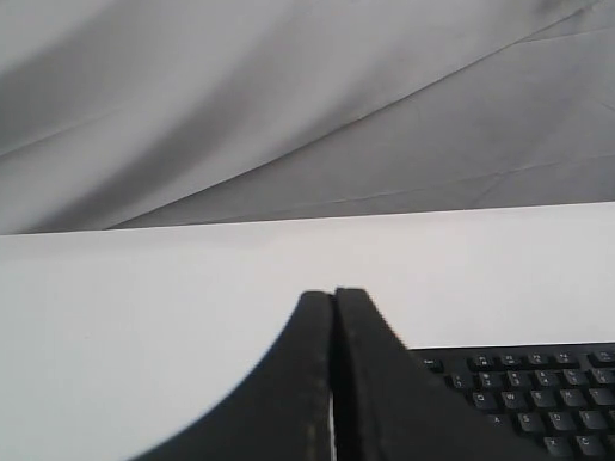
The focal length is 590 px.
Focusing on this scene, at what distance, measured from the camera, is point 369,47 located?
2.149 ft

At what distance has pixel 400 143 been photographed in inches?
28.30

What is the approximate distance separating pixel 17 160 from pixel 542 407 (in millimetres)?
700

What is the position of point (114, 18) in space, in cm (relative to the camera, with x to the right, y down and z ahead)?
(-21.8, -24.0, 66.5)

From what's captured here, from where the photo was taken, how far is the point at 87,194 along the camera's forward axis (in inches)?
30.52

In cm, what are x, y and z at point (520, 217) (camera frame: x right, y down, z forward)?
(16.2, -1.0, 44.5)

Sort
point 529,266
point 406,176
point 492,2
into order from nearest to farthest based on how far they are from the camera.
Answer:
point 529,266 < point 492,2 < point 406,176

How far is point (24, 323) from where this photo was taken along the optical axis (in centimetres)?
42.3

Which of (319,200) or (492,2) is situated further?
(319,200)

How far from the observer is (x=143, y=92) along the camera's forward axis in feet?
2.331

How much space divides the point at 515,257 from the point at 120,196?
546 mm

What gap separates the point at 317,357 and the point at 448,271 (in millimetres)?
326

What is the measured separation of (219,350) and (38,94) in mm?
493

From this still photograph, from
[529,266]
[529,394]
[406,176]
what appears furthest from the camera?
[406,176]

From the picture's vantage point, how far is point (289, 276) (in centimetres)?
42.3

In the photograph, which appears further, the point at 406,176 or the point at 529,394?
the point at 406,176

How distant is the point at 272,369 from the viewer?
3.31 inches

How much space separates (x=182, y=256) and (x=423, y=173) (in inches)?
15.02

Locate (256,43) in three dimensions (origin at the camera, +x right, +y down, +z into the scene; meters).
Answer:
(-0.059, -0.214, 0.665)

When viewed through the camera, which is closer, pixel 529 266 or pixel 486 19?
pixel 529 266

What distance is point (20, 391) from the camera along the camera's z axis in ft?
1.212

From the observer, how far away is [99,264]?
0.466m

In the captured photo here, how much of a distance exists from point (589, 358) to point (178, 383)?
22.5 centimetres
